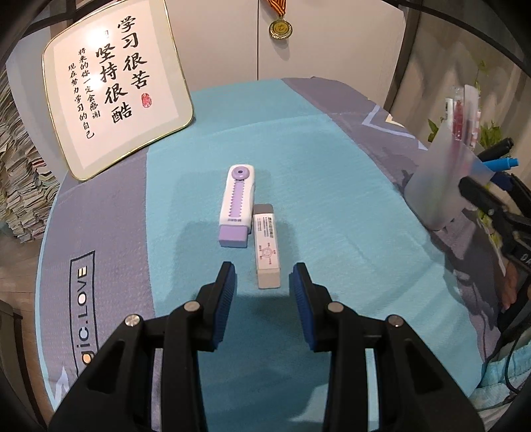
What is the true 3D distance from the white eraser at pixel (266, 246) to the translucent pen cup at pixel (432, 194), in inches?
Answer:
6.4 in
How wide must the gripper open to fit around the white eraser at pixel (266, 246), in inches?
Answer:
0.6 in
